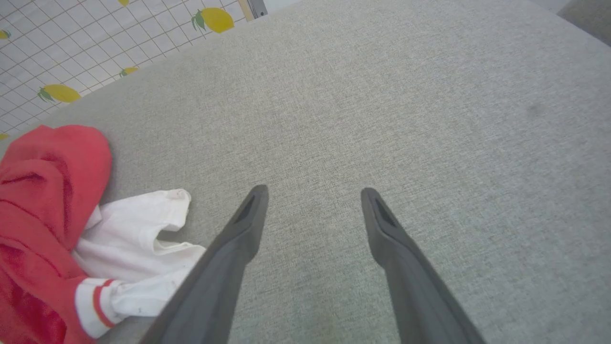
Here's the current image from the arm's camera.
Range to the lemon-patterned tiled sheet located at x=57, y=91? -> Looks like 0.744 m.
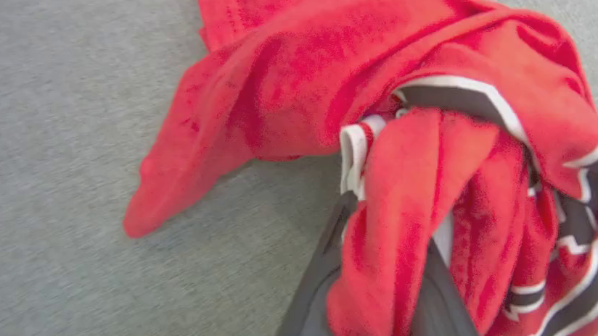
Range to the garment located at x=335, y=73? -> Looks like 0.127 m.
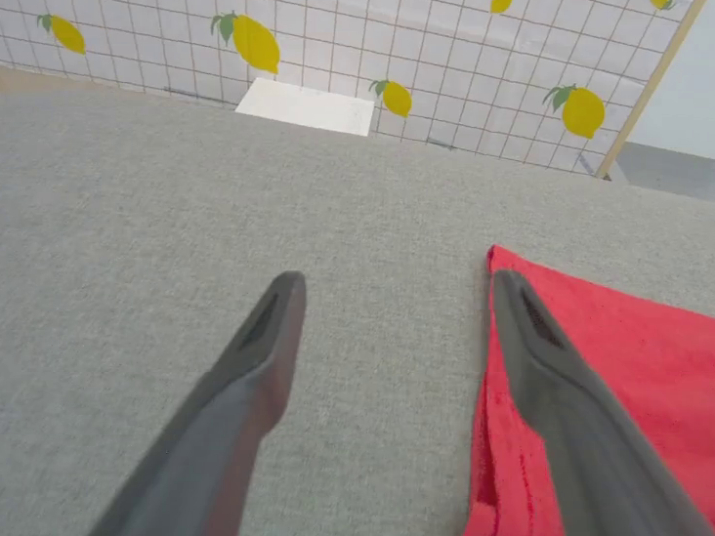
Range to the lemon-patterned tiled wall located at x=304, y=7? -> Looks like 0.754 m.
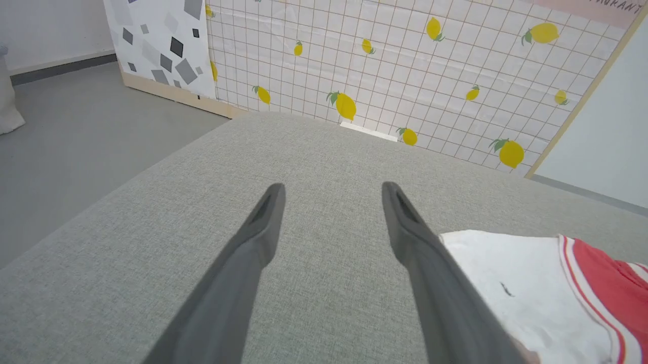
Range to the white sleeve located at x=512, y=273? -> Looks like 0.214 m.
